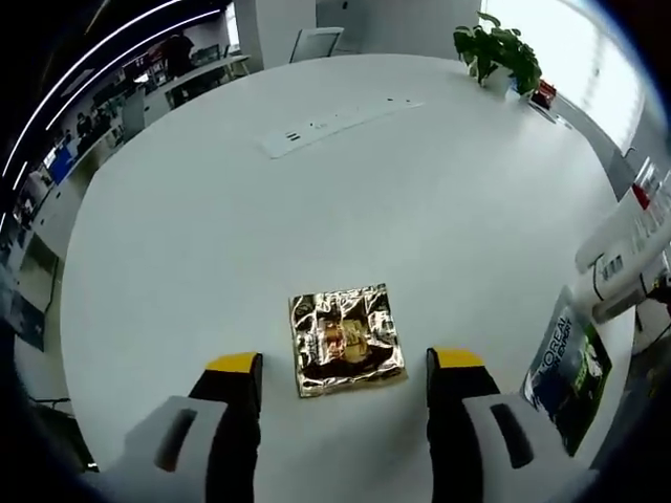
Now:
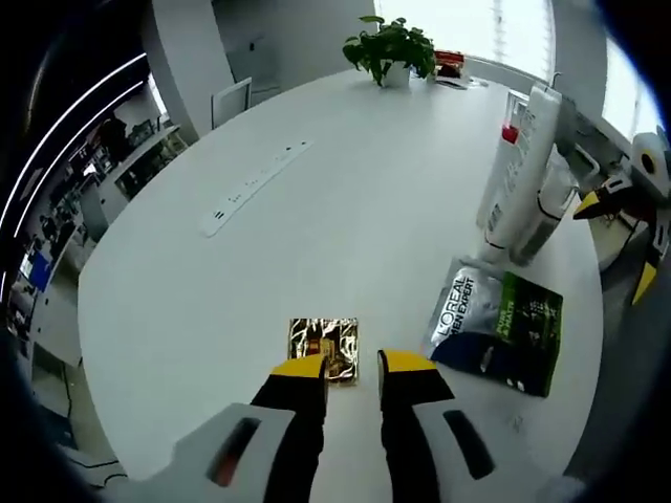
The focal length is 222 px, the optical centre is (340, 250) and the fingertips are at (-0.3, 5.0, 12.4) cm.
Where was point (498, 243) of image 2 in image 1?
[603, 294]
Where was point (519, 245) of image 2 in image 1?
[608, 304]
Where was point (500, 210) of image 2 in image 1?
[622, 263]
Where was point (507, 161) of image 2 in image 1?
[637, 221]
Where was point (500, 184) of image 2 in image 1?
[625, 238]
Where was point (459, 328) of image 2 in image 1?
[555, 372]
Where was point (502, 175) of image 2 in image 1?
[630, 231]
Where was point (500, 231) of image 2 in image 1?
[613, 283]
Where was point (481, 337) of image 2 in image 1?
[565, 386]
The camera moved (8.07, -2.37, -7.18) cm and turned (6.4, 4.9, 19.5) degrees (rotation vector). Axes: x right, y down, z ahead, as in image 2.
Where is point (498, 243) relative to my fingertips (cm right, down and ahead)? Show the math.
Match in image 1: (603, 294)
Lens distortion: too large to triangulate
Depth ~ 17.5 cm
Right of the camera ~ 15.3 cm
Down from the camera ~ -0.7 cm
Offset = (right, down, depth) - fingertips = (15.3, -0.7, 17.5) - (-0.3, 5.0, 12.4) = (15.6, -5.7, 5.1) cm
Between the fingers? no
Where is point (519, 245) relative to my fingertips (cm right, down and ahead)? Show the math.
Match in image 1: (608, 304)
Lens distortion: too large to triangulate
Depth ~ 17.6 cm
Right of the camera ~ 18.7 cm
Down from the camera ~ -0.5 cm
Offset = (right, down, depth) - fingertips = (18.7, -0.5, 17.6) - (-0.3, 5.0, 12.4) = (19.0, -5.5, 5.2) cm
Between the fingers? no
